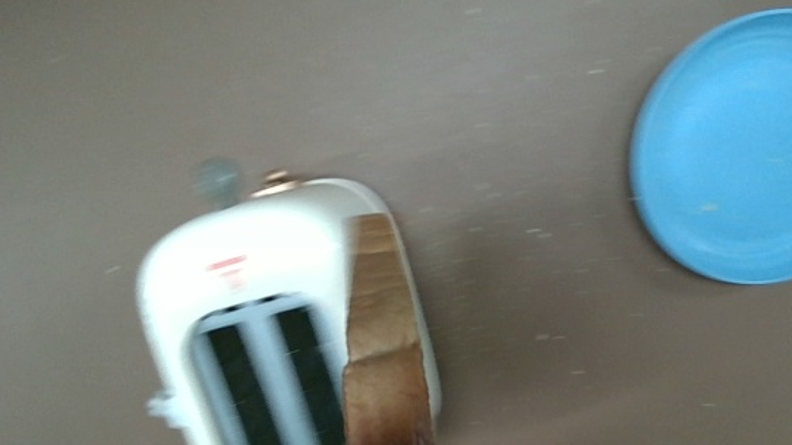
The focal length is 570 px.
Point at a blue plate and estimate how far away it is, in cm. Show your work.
Location: (766, 142)
Edge pixels: (764, 12), (764, 283)
Span in the image = 283 - 12 = 271 px
Actual span ≈ 19.8 cm
Depth = focal length · actual span / span in the image = 570 · 19.8 / 271 = 41.6 cm
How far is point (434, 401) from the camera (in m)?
0.47
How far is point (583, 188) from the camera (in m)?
0.45
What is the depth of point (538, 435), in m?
0.50
